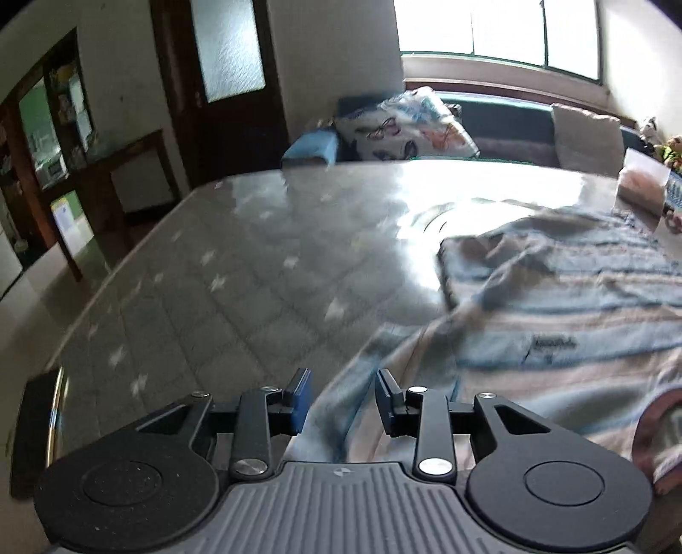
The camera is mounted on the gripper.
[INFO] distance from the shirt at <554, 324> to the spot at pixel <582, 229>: 0.24 m.
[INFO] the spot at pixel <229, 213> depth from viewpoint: 0.51 m.
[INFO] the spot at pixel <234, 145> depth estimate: 2.09 m.
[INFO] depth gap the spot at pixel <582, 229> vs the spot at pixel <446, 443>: 0.30 m.
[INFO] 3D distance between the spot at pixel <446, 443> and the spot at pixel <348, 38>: 2.13 m.
